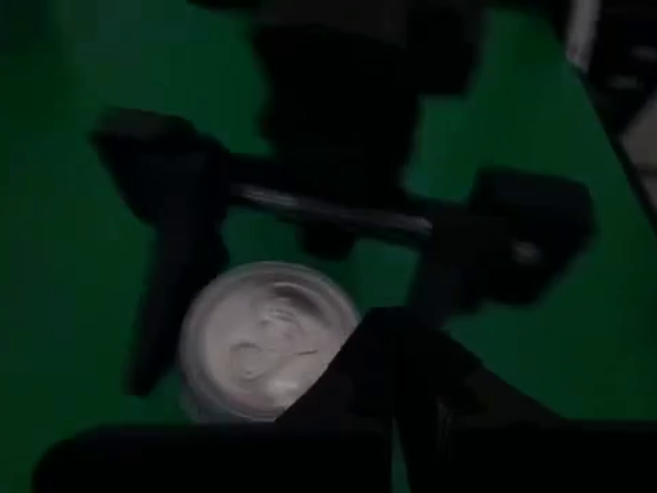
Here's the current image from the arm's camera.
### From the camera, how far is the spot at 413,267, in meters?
About 0.313m from the camera.

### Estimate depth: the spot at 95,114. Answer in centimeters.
37.0cm from the camera.

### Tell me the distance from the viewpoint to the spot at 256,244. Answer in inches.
Close to 12.2in.

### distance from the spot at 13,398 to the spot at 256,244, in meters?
Roughly 0.160m in a straight line.

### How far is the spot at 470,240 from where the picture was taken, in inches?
Roughly 5.8in.

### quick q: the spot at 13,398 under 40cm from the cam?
Yes

